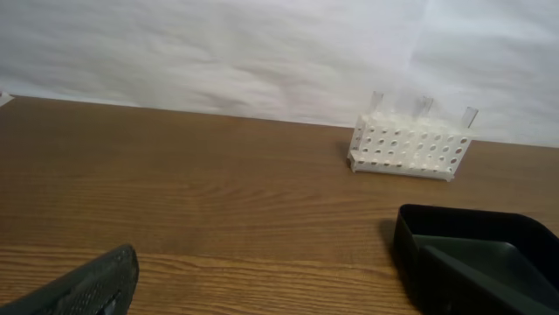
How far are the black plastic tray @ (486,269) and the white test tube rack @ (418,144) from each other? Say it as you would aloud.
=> Two hundred millimetres.
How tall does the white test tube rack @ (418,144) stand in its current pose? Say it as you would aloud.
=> Ninety-one millimetres.
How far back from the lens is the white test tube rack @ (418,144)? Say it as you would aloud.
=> Four hundred fifty-six millimetres.
